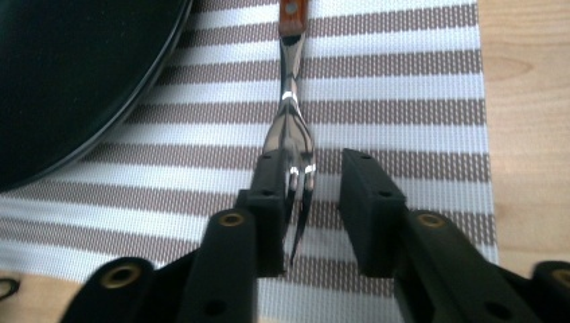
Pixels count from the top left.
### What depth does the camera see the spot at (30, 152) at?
15.0 cm.

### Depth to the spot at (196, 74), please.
15.5 cm.

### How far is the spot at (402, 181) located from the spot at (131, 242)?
12.8 cm.

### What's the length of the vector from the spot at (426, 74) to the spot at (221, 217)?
10.6 cm.

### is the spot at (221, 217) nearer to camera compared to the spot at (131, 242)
Yes.

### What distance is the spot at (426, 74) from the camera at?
12.4 cm.

